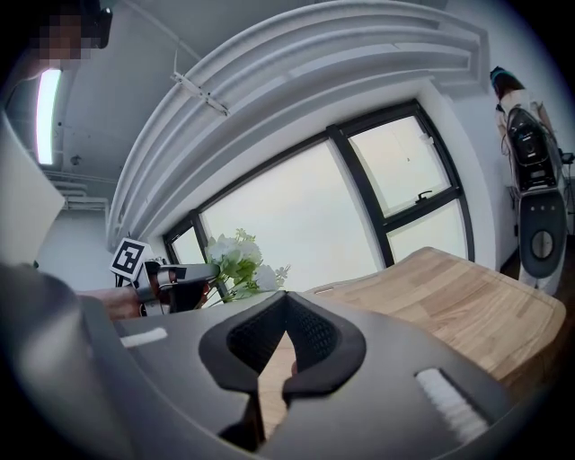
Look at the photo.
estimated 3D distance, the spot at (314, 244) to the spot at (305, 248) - 76 mm
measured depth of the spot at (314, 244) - 1120 mm
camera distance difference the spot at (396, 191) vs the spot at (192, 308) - 694 mm
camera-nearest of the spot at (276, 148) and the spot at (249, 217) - the spot at (276, 148)
